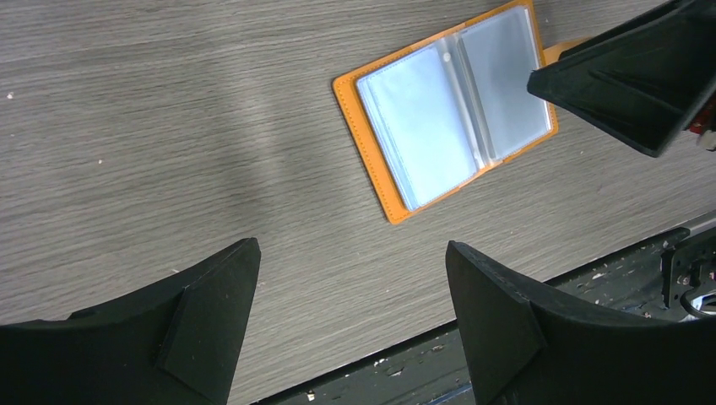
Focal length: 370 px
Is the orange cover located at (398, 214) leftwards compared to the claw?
Nope
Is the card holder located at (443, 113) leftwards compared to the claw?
Nope
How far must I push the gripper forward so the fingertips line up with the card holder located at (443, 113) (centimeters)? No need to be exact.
12 centimeters
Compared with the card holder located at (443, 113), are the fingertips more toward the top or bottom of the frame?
Bottom
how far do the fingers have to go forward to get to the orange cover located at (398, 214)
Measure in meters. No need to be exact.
0.08 meters
